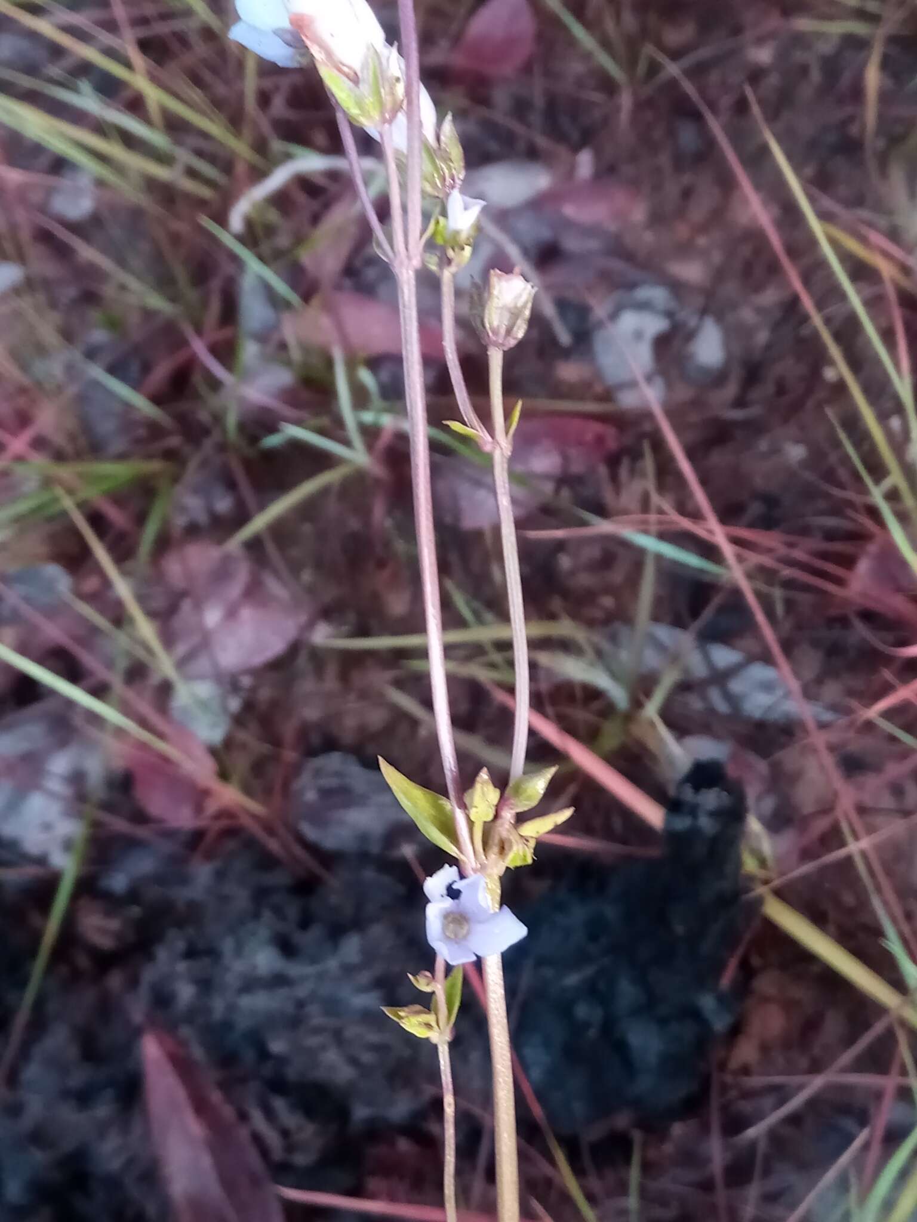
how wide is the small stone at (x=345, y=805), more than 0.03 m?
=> Nope.
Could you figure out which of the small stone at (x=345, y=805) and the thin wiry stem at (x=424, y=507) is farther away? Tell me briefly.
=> Looks like the small stone.
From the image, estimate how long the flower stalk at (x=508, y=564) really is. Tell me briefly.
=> That's around 0.056 m.
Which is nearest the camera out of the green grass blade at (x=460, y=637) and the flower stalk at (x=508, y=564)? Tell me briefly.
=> The flower stalk, it seems.
